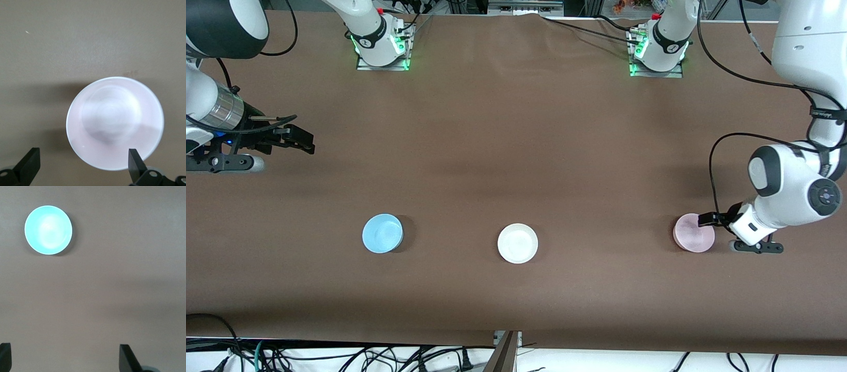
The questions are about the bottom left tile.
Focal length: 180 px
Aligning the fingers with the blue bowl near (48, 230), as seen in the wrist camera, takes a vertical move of 15.6 cm up.
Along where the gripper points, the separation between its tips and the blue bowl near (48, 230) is 35.5 cm.
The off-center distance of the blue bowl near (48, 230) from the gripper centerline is 7.0 cm to the left.
